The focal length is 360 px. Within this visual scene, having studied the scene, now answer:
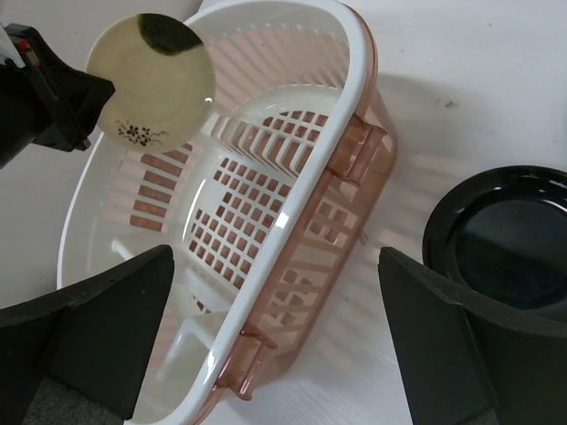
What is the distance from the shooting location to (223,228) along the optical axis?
504 millimetres

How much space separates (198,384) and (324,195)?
0.548 feet

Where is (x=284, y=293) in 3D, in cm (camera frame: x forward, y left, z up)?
(30.3, -0.1, -6.8)

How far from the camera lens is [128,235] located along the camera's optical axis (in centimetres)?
48.8

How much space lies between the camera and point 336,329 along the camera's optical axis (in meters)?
0.382

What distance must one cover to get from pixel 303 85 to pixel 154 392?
1.252 ft

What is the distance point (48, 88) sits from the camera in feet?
0.882

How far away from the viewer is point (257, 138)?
45.0 cm

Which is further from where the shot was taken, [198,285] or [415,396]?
[198,285]

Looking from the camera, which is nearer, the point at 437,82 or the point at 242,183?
the point at 437,82

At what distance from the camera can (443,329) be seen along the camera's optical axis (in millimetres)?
87

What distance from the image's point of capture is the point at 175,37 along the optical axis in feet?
1.270

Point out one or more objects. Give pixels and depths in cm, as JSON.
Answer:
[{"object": "cream plate", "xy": [151, 81], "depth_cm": 39.6}, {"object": "dish rack", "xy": [353, 46], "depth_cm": 25.9}, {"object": "glossy black plate", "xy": [509, 256], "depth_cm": 30.4}]

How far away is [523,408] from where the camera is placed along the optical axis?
0.061 m

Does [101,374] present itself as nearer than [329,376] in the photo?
Yes

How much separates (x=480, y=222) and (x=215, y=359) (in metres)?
0.257

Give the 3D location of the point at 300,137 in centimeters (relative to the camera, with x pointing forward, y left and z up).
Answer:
(47.4, -2.3, 10.0)

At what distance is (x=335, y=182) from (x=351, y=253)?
0.132 meters
